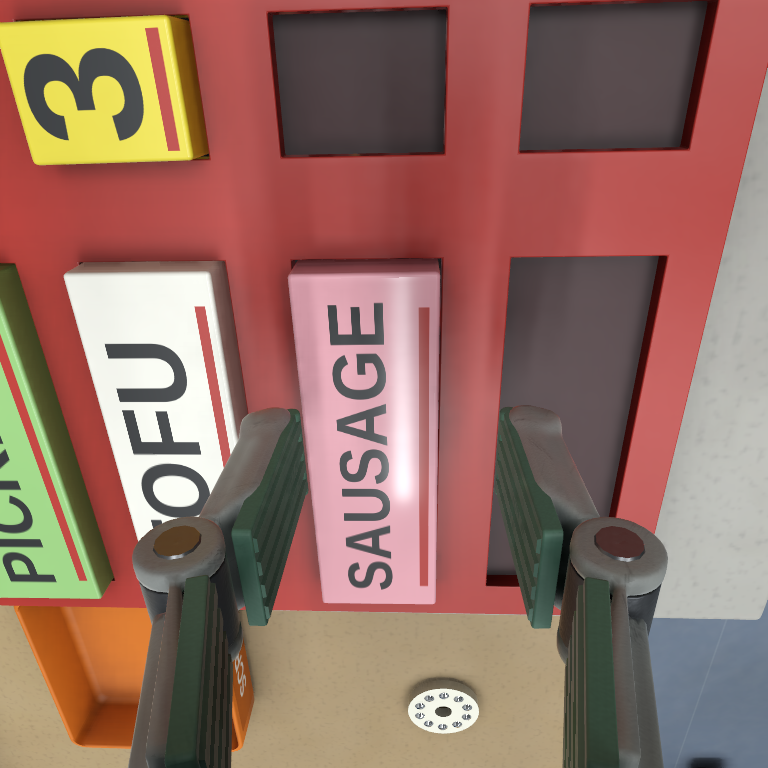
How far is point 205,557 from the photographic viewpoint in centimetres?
9.7

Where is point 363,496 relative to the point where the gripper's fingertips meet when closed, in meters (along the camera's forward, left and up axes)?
(0.052, 0.010, -0.013)

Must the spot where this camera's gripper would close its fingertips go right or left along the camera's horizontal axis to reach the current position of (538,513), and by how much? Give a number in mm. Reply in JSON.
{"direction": "right", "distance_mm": 24}

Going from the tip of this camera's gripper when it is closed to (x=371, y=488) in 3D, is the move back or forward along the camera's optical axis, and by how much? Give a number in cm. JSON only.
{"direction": "forward", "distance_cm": 5.1}

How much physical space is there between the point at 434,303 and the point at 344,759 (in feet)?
1.315

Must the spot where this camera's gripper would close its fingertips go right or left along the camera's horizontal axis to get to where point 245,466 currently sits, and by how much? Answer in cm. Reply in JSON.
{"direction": "left", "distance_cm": 3.1}

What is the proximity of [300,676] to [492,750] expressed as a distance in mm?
149

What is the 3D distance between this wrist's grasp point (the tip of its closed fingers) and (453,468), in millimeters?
61

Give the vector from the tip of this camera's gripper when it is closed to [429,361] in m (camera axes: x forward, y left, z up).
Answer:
(0.030, -0.009, 0.029)

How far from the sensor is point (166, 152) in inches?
5.58

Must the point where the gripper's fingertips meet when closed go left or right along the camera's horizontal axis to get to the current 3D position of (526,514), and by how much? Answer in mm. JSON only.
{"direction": "right", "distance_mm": 23}

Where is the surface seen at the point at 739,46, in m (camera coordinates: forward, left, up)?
(0.135, -0.081, 0.077)

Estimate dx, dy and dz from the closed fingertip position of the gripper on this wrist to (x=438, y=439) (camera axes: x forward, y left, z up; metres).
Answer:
(0.053, -0.014, 0.005)

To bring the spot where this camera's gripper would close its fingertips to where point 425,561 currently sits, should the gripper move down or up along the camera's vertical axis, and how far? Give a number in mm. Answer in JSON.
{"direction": "down", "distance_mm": 37}

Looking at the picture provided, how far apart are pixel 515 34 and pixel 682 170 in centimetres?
5.3

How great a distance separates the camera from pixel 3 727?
1.400ft

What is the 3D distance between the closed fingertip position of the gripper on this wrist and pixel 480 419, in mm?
57

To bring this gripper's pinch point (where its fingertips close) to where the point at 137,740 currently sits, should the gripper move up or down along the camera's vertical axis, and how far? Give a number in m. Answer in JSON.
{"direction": "down", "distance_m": 0.025}

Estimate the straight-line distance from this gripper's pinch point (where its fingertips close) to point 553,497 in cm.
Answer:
3.8

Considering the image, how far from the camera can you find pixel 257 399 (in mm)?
184
